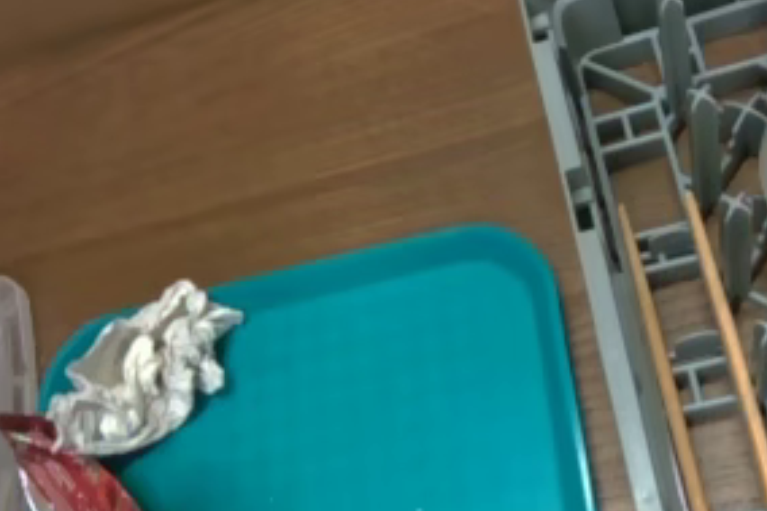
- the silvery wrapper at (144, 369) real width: 6.7 cm
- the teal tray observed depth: 44.0 cm
